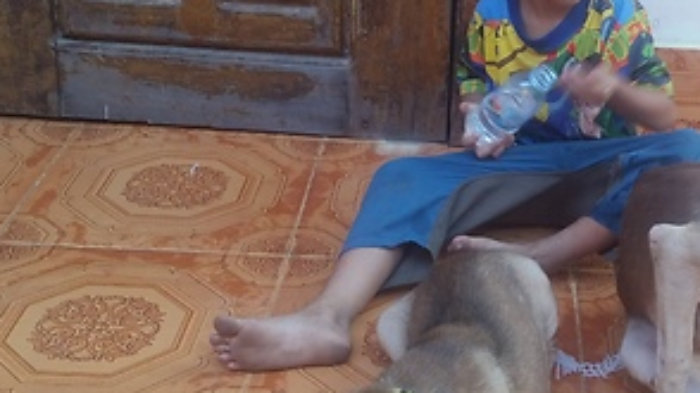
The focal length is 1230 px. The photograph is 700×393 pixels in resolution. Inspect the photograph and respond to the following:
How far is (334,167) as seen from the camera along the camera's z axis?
3.66 metres

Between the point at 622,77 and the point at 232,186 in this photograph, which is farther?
the point at 232,186

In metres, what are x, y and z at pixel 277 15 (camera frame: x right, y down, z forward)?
(-0.21, -0.54, 3.72)

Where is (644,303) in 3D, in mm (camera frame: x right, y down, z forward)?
(619, 227, 2553)

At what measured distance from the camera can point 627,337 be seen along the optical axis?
261 centimetres

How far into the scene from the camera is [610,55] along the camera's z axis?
299 cm

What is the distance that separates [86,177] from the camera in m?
3.60

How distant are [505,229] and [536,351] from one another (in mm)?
802

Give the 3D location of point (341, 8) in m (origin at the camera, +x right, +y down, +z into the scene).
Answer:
(-0.02, -0.56, 3.68)

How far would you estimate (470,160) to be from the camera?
3.16 meters

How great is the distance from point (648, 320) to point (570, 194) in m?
0.64

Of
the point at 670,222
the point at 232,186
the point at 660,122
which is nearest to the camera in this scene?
the point at 670,222

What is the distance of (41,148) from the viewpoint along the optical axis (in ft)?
12.4

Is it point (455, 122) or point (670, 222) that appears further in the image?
point (455, 122)

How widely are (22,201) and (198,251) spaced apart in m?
0.57

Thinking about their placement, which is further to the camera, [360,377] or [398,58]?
[398,58]

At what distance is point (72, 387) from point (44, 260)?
22.7 inches

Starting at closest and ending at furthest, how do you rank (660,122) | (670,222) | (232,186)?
(670,222), (660,122), (232,186)

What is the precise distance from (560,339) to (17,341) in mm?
1209

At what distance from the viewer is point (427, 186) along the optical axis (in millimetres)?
3084

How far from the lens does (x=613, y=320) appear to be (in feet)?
9.59

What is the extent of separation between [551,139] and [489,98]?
0.25 metres

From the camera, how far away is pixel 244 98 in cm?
385
